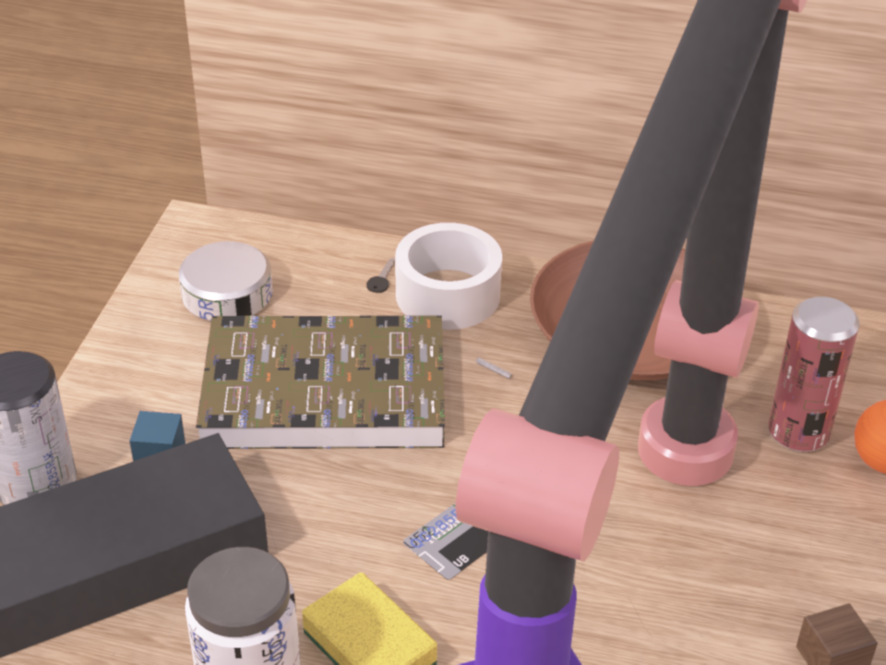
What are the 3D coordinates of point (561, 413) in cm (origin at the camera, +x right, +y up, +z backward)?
(6.0, -4.1, -75.6)

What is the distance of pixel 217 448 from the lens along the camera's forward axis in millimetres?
1200

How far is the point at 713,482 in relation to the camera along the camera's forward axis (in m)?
1.250

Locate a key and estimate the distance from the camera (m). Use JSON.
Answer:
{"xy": [380, 279], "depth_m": 1.436}

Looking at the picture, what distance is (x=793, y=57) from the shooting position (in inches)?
54.68

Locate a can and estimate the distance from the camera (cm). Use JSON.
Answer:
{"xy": [31, 429], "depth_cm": 115.5}

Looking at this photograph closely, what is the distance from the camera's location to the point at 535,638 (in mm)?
787

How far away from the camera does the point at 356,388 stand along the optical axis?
1291 millimetres

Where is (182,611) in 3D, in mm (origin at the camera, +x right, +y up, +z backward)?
(-198, -212, -1143)

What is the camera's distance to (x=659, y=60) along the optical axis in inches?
56.04

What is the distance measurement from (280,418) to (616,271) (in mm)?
532

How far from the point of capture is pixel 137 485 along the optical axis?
116.9 cm

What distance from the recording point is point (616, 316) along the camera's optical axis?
781 millimetres

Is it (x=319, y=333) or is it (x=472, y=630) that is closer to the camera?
(x=472, y=630)

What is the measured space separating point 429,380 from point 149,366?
0.837 feet

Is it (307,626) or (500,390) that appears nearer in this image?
(307,626)

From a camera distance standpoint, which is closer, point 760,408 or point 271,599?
point 271,599

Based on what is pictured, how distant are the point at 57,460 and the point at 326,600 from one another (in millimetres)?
251

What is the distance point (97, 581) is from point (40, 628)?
2.17 inches
